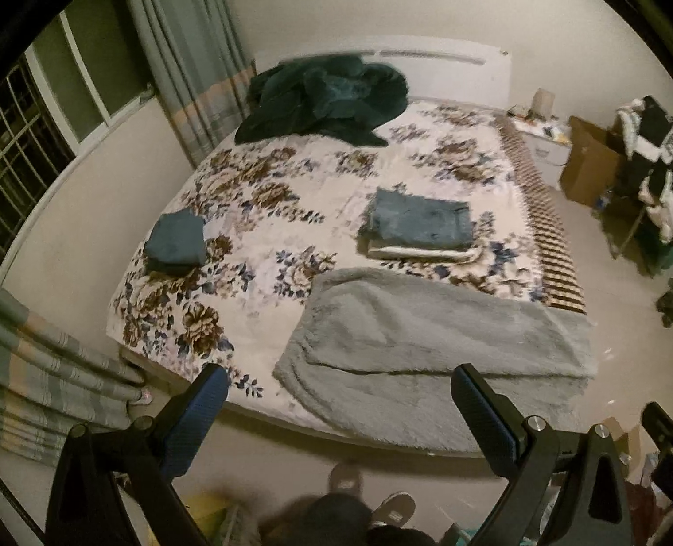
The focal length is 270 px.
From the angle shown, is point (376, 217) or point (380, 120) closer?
point (376, 217)

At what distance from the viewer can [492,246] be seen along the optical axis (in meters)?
0.79

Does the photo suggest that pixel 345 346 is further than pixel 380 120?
No

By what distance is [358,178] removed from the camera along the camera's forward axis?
1039 millimetres

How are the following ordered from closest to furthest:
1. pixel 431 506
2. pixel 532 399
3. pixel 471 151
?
pixel 532 399 < pixel 431 506 < pixel 471 151

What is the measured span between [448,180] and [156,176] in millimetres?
1463

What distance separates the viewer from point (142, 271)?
924mm

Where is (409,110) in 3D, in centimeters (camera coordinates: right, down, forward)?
(43.2, -98.4, 141.1)

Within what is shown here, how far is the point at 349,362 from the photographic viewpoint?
0.65 metres

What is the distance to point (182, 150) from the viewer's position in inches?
52.68

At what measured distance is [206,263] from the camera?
2.923 feet

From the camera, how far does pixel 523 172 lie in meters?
1.01

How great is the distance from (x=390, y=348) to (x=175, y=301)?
2.346 feet

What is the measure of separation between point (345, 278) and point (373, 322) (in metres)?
0.15

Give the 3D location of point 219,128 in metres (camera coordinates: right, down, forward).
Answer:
(-0.754, -0.945, 1.489)

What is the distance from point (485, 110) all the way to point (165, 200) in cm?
209.6

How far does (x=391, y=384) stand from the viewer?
0.61 m

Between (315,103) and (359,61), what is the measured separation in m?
0.53

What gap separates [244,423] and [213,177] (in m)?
1.14

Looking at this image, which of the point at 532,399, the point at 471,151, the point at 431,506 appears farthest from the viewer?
the point at 471,151

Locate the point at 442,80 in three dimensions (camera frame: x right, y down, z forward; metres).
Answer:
(0.708, -1.328, 1.435)

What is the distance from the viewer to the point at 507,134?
123.0 cm
